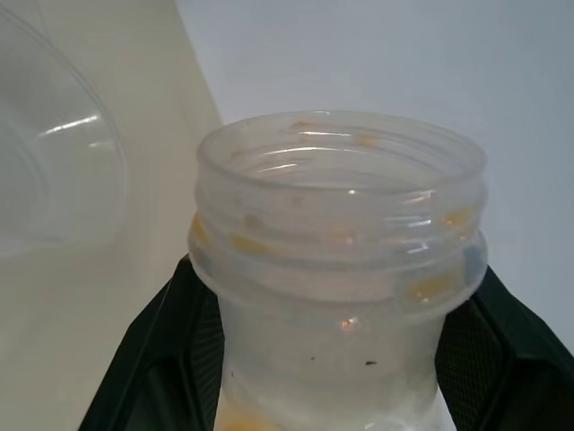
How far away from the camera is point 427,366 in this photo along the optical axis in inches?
3.00

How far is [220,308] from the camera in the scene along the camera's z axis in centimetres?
7.2

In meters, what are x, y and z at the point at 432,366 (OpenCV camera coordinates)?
(0.033, 0.033, 0.077)

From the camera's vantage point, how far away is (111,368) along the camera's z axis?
0.061 m

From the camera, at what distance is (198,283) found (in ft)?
0.231

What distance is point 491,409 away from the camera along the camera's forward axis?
0.205ft

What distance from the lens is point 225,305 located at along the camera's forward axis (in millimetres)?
72

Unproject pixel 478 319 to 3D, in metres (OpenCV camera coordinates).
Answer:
(0.036, 0.019, 0.064)

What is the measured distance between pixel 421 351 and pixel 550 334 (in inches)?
0.89

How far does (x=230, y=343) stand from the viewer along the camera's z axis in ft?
0.246

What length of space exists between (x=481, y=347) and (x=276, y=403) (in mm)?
43

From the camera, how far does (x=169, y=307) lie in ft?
0.215

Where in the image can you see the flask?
[341,270]
